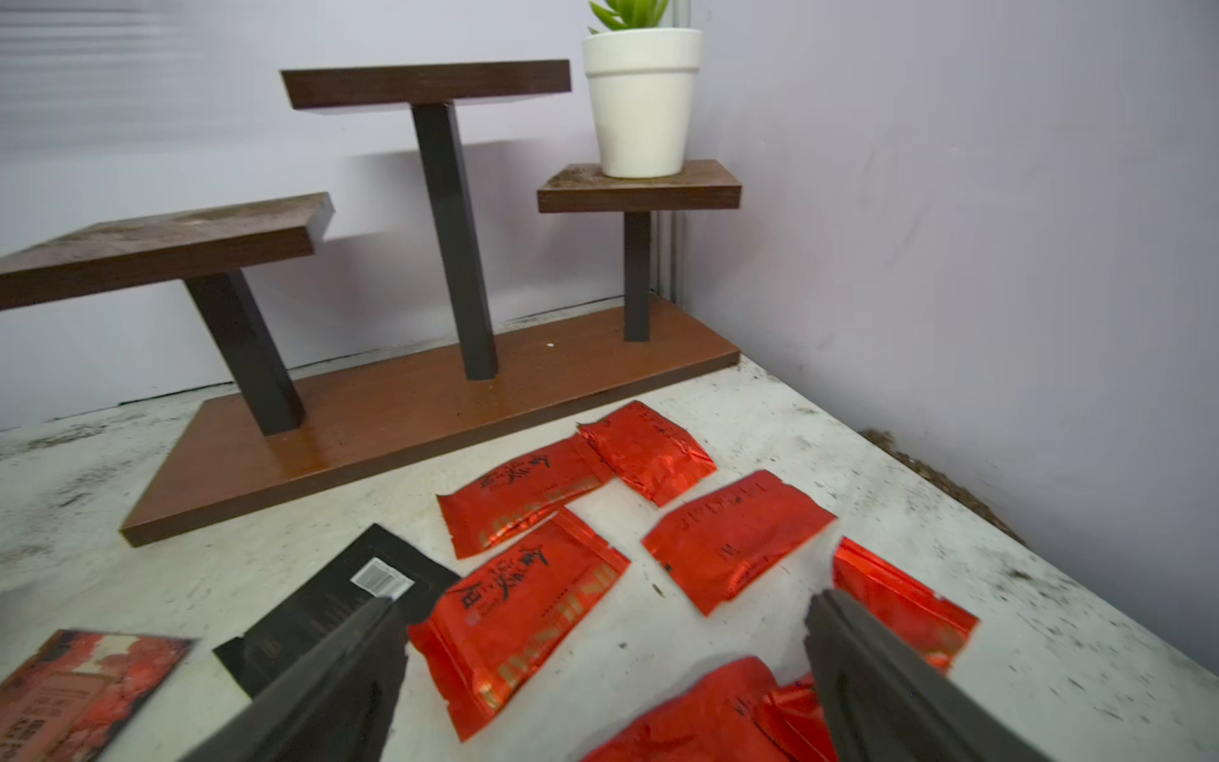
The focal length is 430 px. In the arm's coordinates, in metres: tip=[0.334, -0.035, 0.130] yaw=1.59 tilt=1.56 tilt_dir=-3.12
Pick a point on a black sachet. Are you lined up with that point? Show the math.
Black sachet: pixel (336, 607)
Where the gripper would land if lowered vertically: below the image
Error right in the image ≈ -0.149 m
Error up in the image ≈ 0.085 m
Image right, in the arm's axes = (cos(yaw), sin(yaw)) = (cos(1.59), sin(1.59)) = (-0.019, 1.000)
Image up, in the arm's axes = (-sin(yaw), cos(yaw)) = (-1.000, -0.019)
Move = error right * image right + error up * image up = -0.149 * (-0.019, 1.000) + 0.085 * (-1.000, -0.019) = (-0.082, -0.151) m
Target = tip + move = (0.334, -0.035) + (-0.082, -0.151) = (0.252, -0.186) m
Distance to move = sqrt((-0.082)^2 + (-0.151)^2) = 0.172 m
Lined up (within 0.02 m)? 0.172 >= 0.02, so no
